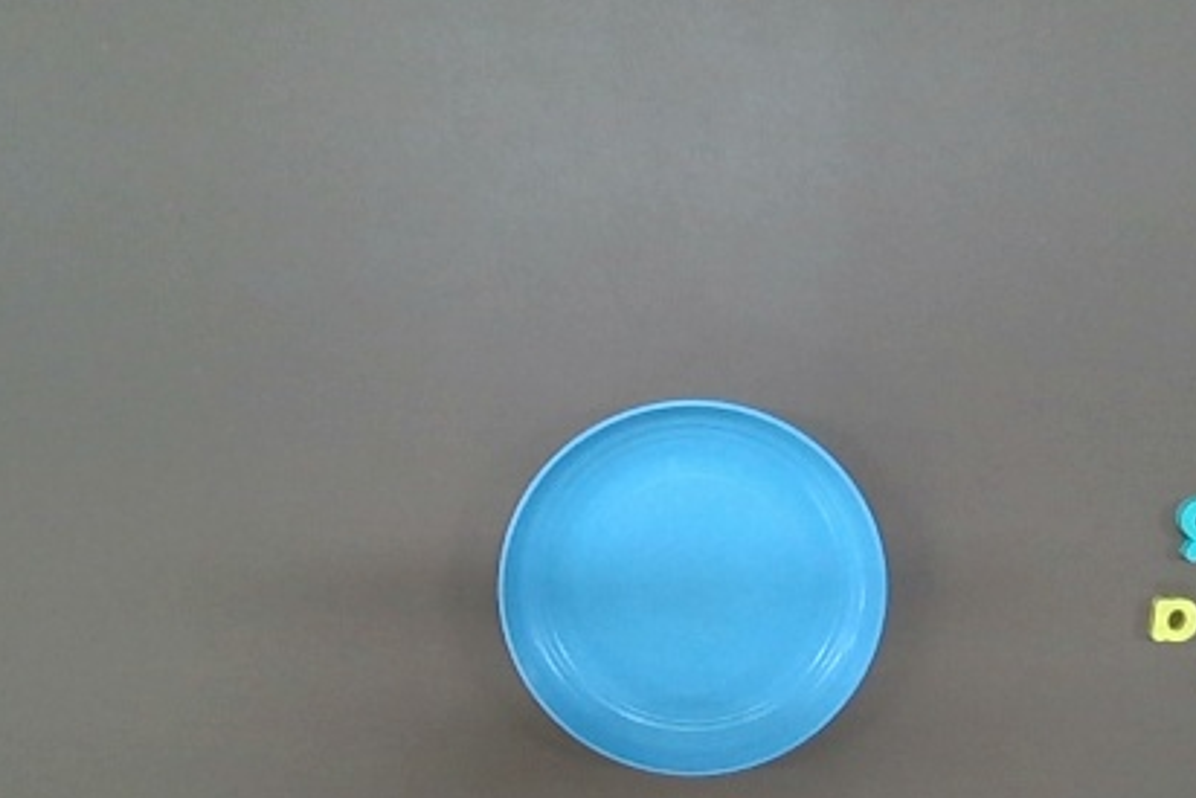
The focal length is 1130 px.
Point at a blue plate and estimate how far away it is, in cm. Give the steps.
Pixel: (695, 558)
Edges: (500, 587), (886, 587)
Apparent size = 886 - 500 = 386 px
Actual size ≈ 19.7 cm
Depth = focal length * actual size / apparent size = 1130 * 19.7 / 386 = 57.7 cm
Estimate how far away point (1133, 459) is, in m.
0.591
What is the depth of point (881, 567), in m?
0.571
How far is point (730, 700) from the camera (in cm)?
60.6
